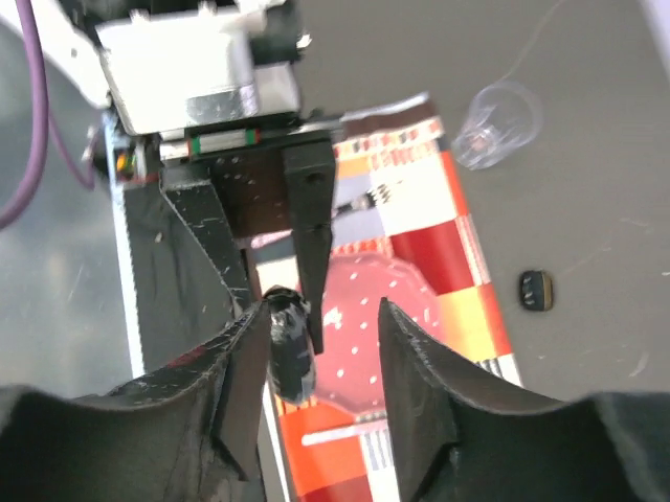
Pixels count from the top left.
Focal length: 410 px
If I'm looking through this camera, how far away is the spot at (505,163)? 576 mm.
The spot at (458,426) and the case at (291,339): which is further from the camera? The case at (291,339).
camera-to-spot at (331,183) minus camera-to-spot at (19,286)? -320 mm.
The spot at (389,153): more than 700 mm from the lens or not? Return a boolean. False
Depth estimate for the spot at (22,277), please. 501 mm.
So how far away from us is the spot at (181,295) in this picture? 511 mm.
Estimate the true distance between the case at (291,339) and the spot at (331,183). 86 mm.
